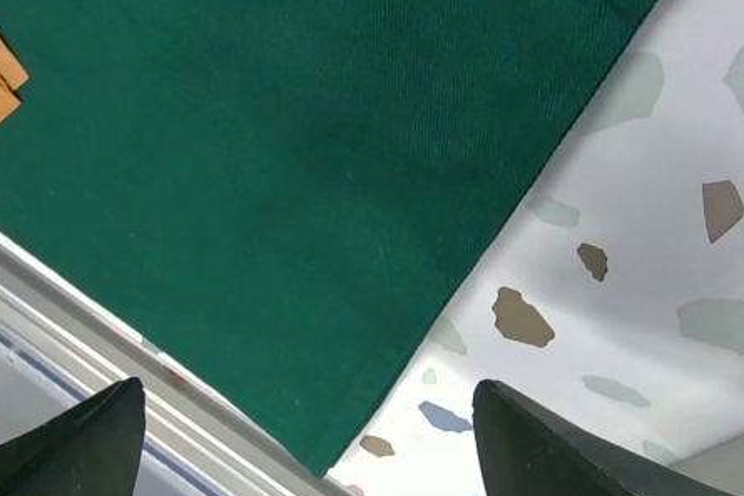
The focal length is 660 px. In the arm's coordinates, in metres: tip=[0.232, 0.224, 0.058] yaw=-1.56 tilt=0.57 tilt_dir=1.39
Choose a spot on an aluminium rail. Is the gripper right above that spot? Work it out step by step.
Aluminium rail: pixel (228, 461)
Going straight down, the gripper lands at: (404, 275)
Gap right in the image ≈ -0.087 m
Gap up in the image ≈ -0.174 m
Image right, in the arm's axes = (cos(yaw), sin(yaw)) = (cos(-1.56), sin(-1.56)) = (0.011, -1.000)
Image up, in the arm's axes = (-sin(yaw), cos(yaw)) = (1.000, 0.011)
Move = gap right · image right + gap up · image up = -0.087 · (0.011, -1.000) + (-0.174) · (1.000, 0.011) = (-0.175, 0.085) m
Goal = tip + move = (0.232, 0.224) + (-0.175, 0.085) = (0.057, 0.309) m
Length of the move = √((-0.175)² + 0.085²) = 0.195 m
Lined up (within 0.02 m)? 0.195 ≥ 0.02, so no
